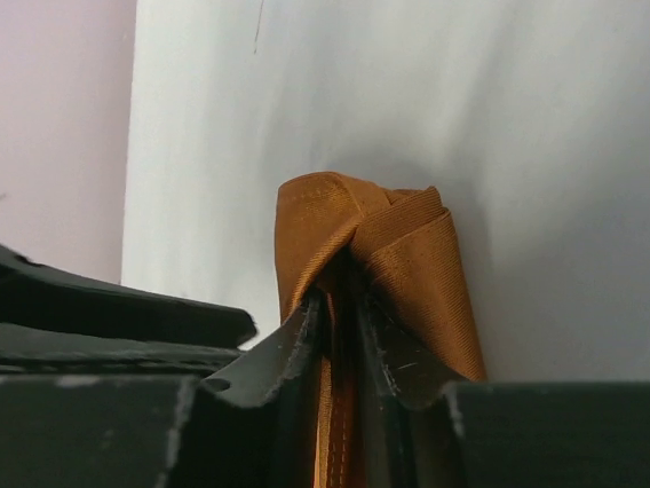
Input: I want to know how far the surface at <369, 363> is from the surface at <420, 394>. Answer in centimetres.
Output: They're about 2.5 centimetres apart.
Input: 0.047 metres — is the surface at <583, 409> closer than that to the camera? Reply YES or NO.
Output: YES
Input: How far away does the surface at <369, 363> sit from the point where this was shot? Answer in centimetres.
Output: The depth is 9.3 centimetres.
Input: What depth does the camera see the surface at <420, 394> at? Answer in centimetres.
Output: The camera is 6.9 centimetres from the surface at <420, 394>.
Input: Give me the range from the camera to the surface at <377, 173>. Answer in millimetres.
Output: I'd estimate 162 millimetres.
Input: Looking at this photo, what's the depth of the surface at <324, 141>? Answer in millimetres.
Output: 189 millimetres from the camera.
